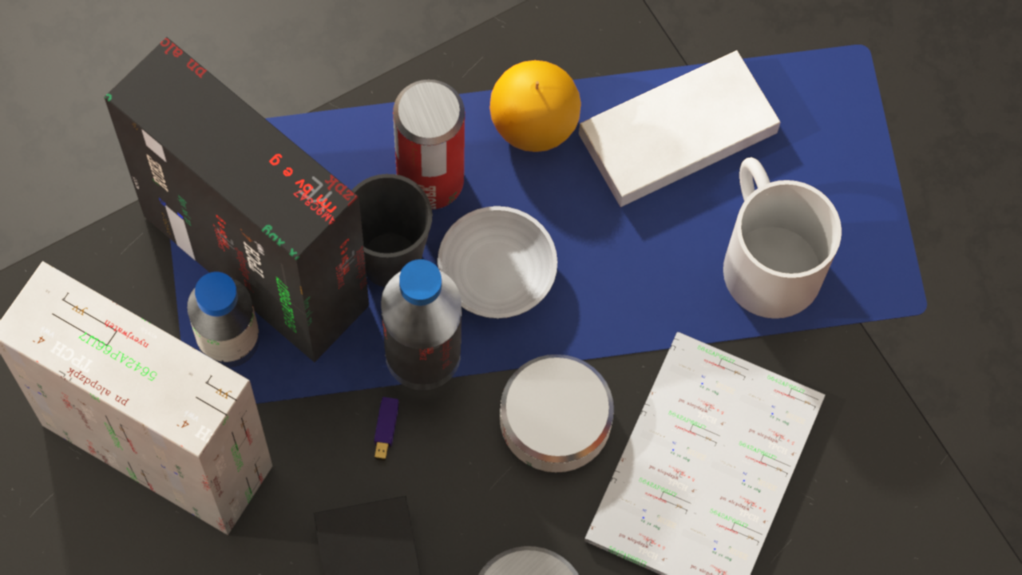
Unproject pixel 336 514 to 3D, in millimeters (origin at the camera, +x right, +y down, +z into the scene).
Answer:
(-128, 167, 1670)

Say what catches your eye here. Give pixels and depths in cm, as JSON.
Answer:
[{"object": "bowl", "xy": [498, 261], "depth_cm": 177.6}, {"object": "bottle", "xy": [421, 326], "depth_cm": 162.4}]

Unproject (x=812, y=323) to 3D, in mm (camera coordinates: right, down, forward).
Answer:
(234, 28, 1769)

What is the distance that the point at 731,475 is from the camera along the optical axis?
1.72 metres

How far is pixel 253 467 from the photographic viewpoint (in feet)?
5.46

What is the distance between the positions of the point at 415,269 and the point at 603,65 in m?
0.33

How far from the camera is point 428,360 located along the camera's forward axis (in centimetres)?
167.6

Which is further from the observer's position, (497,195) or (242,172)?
(497,195)

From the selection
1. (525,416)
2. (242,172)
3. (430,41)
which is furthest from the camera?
(430,41)

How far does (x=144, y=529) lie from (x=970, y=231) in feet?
4.22

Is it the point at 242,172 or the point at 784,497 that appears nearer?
the point at 242,172

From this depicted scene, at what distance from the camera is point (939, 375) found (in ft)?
8.55

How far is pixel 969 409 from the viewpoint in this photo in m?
2.59

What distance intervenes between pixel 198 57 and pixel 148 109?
3.812 feet

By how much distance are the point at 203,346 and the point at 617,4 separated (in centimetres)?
44.7

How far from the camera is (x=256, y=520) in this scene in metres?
1.71

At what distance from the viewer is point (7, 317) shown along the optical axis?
1.53m

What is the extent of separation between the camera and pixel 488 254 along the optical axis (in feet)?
5.83
